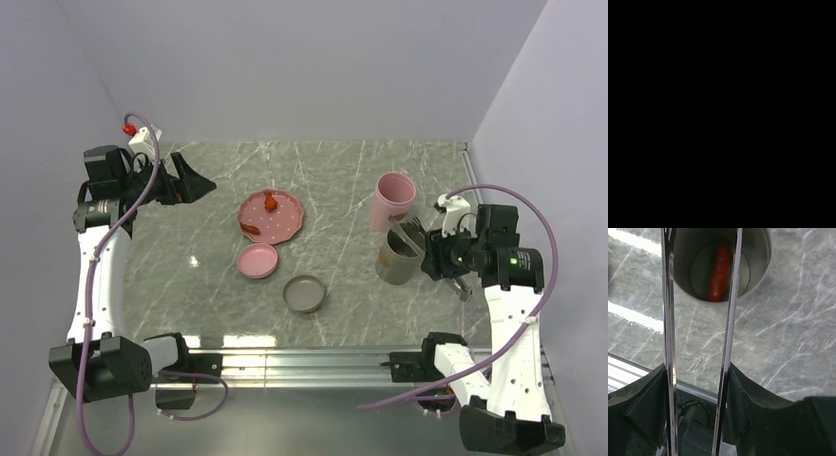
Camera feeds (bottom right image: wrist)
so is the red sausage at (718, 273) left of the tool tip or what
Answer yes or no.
no
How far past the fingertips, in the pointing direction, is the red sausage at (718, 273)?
~0.206 m
